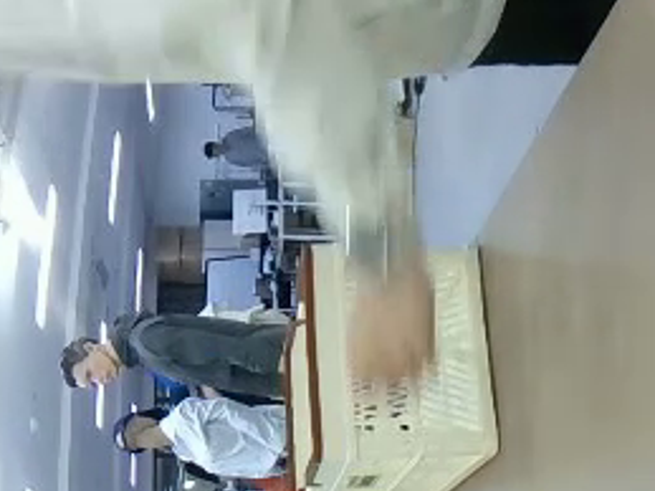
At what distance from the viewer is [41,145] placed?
17.594 ft

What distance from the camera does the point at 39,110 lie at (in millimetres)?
5315

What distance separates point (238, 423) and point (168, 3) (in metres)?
2.604

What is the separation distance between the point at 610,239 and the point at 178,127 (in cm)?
510.4

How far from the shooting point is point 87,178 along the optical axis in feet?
18.867

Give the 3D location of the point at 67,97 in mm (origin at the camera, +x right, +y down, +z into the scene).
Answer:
(-1659, -964, 5625)

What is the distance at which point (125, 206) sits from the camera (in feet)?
18.440

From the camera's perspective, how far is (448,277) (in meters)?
1.069

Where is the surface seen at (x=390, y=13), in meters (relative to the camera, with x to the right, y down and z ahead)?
(0.052, -0.207, 0.797)

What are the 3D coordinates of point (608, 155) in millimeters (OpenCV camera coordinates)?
(225, -77, 717)

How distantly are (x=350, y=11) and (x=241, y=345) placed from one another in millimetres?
2286

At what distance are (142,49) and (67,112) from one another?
511.3 centimetres

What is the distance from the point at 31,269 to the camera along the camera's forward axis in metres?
5.315

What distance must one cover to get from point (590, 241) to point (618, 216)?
0.055 metres

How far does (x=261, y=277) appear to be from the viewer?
17.574ft

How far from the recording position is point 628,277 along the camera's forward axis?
66.9 cm

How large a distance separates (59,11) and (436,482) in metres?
0.696

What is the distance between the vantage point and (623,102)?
0.687m
